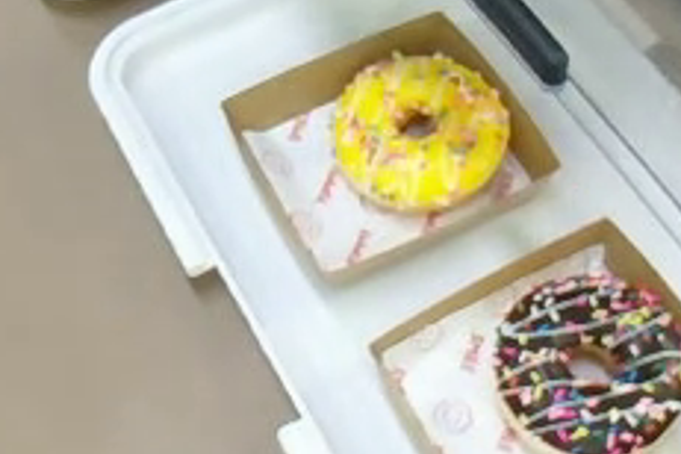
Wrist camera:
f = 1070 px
The range from the camera to the yellow donut seen at (423, 131) is 0.56 meters.
In terms of distance to the camera, between the sprinkled donut seen at (588, 425) and the cardboard box seen at (343, 234) the larger belongs to the cardboard box.
Width-wise, the yellow donut seen at (423, 131) comes in at 0.09 meters.
As the crow flies, the cardboard box seen at (343, 234) to the sprinkled donut seen at (588, 425) is 0.17 meters.
